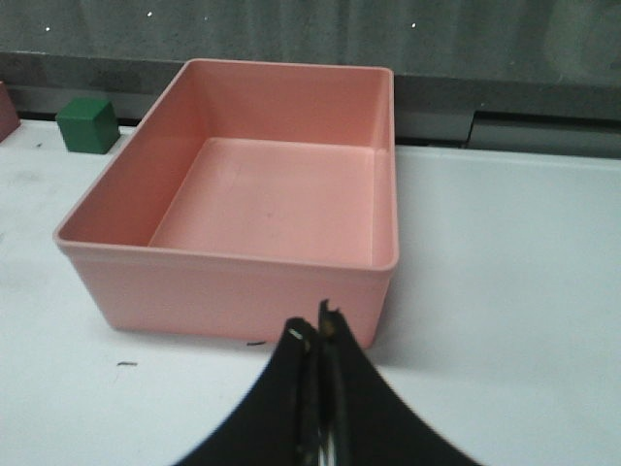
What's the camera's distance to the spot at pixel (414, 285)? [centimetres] ~43.5 centimeters.
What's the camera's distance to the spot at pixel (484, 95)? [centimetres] ~55.6 centimeters.
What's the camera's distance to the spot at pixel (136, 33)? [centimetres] ~64.5 centimeters.
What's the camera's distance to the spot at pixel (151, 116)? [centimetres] ~46.5 centimeters.
